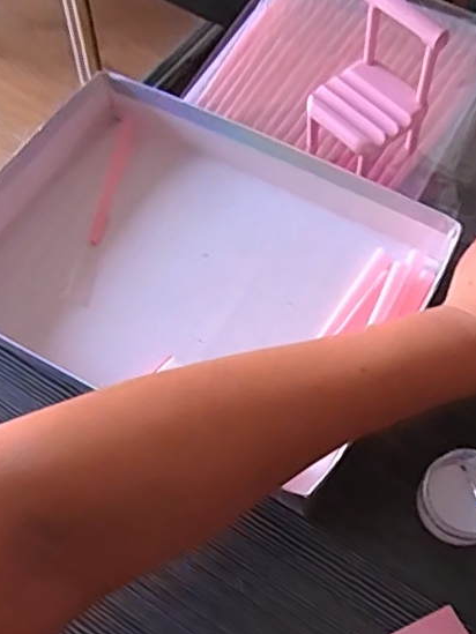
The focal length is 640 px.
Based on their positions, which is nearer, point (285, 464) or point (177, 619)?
point (285, 464)

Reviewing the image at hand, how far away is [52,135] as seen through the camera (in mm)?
496

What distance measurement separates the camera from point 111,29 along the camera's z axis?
1.323 metres

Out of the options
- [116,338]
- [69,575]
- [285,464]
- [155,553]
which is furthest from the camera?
[116,338]

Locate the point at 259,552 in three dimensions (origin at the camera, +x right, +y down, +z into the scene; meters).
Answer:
(0.012, 0.136, 0.356)

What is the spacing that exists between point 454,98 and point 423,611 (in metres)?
0.385

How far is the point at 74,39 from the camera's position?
3.827 feet

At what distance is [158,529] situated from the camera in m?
0.248

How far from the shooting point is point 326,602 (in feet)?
1.130

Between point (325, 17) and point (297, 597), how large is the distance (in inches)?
18.53

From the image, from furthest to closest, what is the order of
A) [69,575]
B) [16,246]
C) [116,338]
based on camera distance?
[16,246] > [116,338] > [69,575]

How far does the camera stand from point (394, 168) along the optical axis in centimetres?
49.4

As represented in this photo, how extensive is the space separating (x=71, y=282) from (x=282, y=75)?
0.816 feet

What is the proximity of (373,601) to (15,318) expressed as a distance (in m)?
0.297

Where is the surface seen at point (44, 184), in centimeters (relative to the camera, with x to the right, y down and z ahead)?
(-14.0, -9.4, 49.9)

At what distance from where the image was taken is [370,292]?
16.97 inches

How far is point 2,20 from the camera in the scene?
58.14 inches

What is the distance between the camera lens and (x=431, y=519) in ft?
1.122

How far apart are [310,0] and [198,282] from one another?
0.955 ft

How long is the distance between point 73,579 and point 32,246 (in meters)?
0.303

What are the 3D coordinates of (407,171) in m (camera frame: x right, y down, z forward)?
(0.128, -0.107, 0.491)

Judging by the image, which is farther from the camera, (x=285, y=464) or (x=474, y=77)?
(x=474, y=77)

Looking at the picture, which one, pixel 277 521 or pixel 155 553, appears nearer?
pixel 155 553
